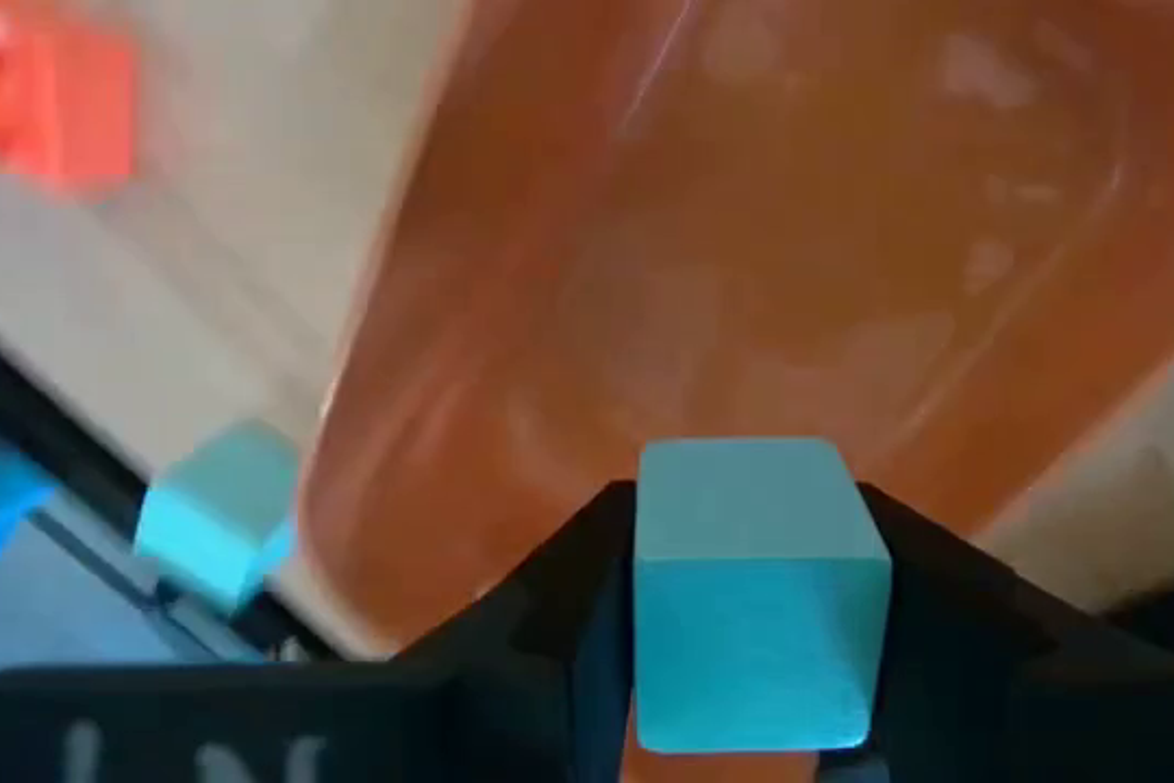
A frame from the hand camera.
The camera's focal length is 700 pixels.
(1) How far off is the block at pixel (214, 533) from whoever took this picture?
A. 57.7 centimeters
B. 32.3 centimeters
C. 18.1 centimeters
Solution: C
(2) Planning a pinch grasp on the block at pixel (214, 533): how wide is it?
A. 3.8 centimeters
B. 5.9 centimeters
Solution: A
